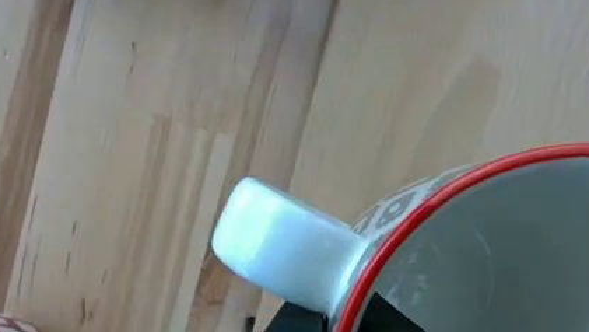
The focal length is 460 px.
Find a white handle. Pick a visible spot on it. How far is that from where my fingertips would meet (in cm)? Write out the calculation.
Where the fingertips would meet: pixel (340, 308), depth ≈ 11.0 cm
White handle: pixel (284, 245), depth ≈ 8.6 cm
Ahead = object depth - fingertip depth = 8.6 - 11.0 = -2.4 cm
Right of the fingertips ≈ -1.3 cm
Down from the fingertips ≈ -1.6 cm
Total distance = √(ahead² + right² + down²) = √((-2.4)² + (-1.3)² + (-1.6)²) = 3.2 cm
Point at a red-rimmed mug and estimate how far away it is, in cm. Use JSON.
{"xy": [554, 254], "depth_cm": 11.6}
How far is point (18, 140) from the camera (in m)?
0.213
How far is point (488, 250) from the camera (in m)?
0.121
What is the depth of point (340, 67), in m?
0.184
